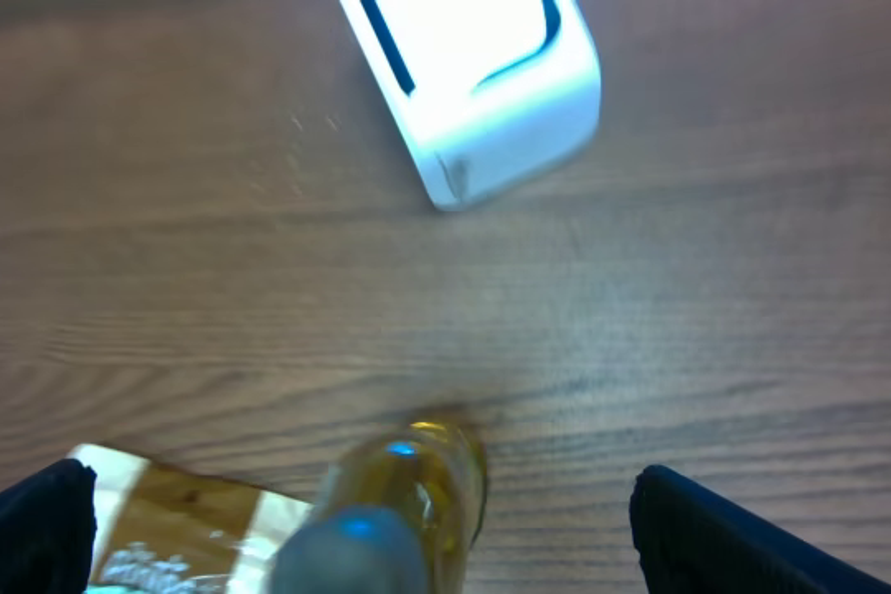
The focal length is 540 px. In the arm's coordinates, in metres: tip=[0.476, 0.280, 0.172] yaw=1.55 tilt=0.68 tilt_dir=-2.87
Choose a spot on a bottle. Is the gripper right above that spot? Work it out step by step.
Bottle: at (383, 542)
Where the gripper would land: (454, 444)
Gap right in the image: about -0.003 m
Gap up in the image: about -0.013 m
Image right, in the arm's axes = (cos(yaw), sin(yaw)) = (cos(1.55), sin(1.55)) = (0.021, 1.000)
Image up, in the arm's axes = (-sin(yaw), cos(yaw)) = (-1.000, 0.021)
Move = gap right * image right + gap up * image up = -0.003 * (0.021, 1.000) + (-0.013) * (-1.000, 0.021) = (0.013, -0.003) m
Target = tip + move = (0.476, 0.280) + (0.013, -0.003) = (0.489, 0.277) m
Length of the move = sqrt(0.013^2 + (-0.003)^2) = 0.013 m
Lined up (within 0.02 m)? 0.013 < 0.02, so yes
